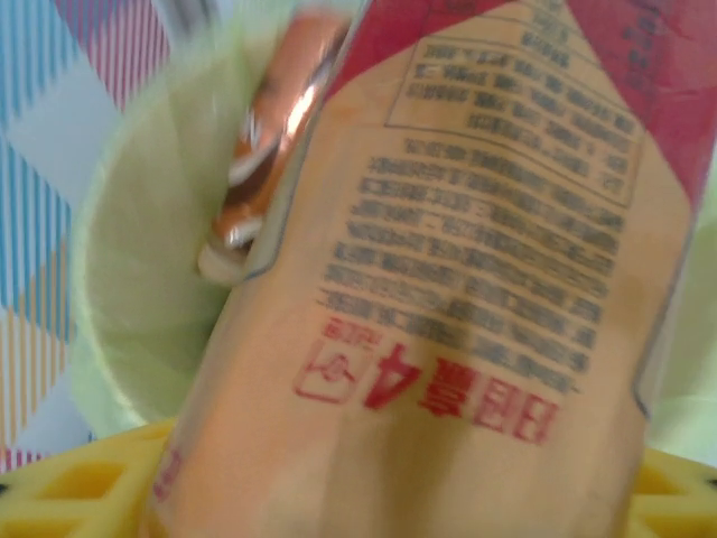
Question: Please report the distance between the lens and the spot at [695, 474]. Measure in centimetres. Number only.
Answer: 6.4

Question: What's the depth of the orange-labelled bottle at [270, 147] in this frame? Measure in centimetres. Number only.
Answer: 22.5

Question: From the camera, how far is the spot at [666, 416]? Measure in centimetres. Number only.
Answer: 13.5

Question: What's the camera-distance offset of the spot at [56, 90] beyond the spot at [281, 454]? Measure in centimetres. Number only.
Answer: 25.5

Question: The red-and-tan bottle at [448, 281]: more than 10 centimetres from the lens or not? (yes/no)
Answer: No

Question: Can you estimate how far the red-and-tan bottle at [448, 281] is from the spot at [281, 454]? Measure in centimetres. Number only.
Answer: 2.8

Question: depth of the spot at [447, 160]
Measure in centimetres. Number only.
Answer: 5.7

Question: Taking depth into account, what's the distance between the orange-labelled bottle at [270, 147] and the spot at [56, 90]? Measure in centimetres. Number only.
Answer: 19.4

